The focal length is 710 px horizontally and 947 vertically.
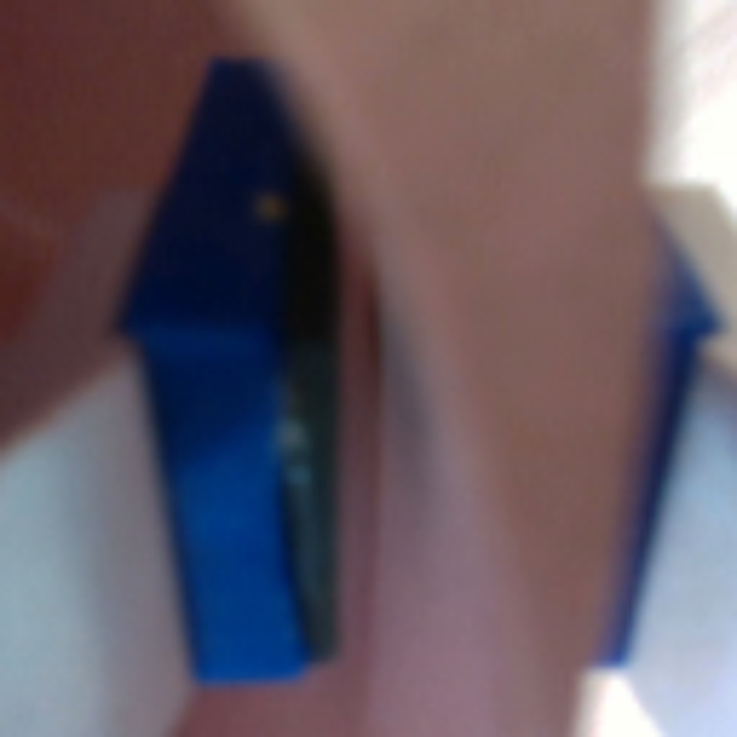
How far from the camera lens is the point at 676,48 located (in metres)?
0.121

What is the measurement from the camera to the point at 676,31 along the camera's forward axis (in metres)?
0.120

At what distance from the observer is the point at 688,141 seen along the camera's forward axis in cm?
12.9

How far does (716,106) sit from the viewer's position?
12.7cm
